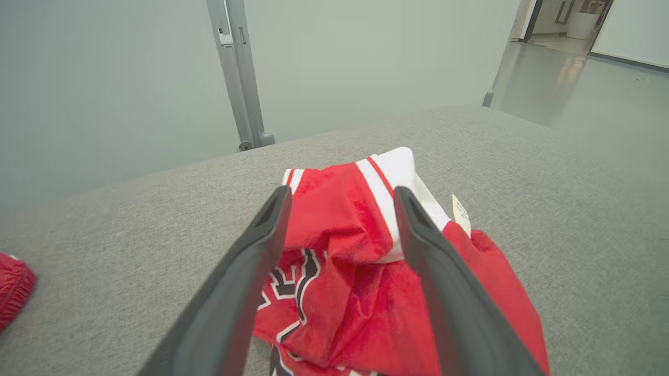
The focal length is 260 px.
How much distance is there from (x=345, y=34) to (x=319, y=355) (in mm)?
726

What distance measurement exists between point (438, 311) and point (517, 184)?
32.4 centimetres

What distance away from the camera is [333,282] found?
12.9 centimetres

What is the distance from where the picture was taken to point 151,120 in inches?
22.19

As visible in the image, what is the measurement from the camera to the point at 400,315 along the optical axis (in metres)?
0.138

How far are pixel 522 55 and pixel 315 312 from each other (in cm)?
426.3

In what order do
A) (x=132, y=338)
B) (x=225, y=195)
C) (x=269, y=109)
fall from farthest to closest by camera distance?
(x=269, y=109) > (x=225, y=195) > (x=132, y=338)

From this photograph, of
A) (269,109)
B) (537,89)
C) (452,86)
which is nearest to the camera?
(269,109)

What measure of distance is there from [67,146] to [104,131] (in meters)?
0.079

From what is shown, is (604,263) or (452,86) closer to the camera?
(604,263)

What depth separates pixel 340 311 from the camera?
12.7 centimetres

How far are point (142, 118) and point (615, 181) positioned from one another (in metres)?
0.858

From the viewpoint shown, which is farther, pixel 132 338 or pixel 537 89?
pixel 537 89

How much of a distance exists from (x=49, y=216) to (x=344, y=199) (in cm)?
35.4

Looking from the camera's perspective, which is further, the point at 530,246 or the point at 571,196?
the point at 571,196

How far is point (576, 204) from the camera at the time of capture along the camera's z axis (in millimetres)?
291

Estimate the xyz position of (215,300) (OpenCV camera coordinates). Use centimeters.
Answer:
(-2.8, 2.9, 6.1)

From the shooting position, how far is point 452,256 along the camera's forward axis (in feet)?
0.242

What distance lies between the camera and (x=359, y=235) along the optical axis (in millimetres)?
130

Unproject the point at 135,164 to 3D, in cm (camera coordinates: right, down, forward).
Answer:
(-47.0, -3.4, 59.5)

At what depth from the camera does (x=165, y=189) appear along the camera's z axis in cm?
31.4

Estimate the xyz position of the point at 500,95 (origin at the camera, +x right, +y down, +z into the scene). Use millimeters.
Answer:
(1306, -653, 1954)

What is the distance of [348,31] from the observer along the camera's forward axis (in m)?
0.673
